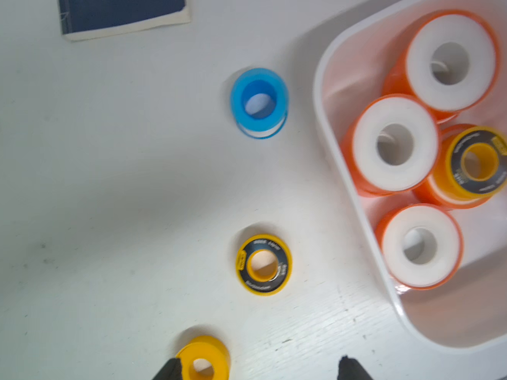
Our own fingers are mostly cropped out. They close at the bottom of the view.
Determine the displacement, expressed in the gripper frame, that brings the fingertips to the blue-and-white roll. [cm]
left 1.0 cm; up 7.8 cm; forward 21.9 cm
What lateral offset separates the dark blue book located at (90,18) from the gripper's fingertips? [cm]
left 17.6 cm
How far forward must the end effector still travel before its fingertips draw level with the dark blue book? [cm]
25.1 cm
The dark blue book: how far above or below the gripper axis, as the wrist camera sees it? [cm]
up 14.5 cm
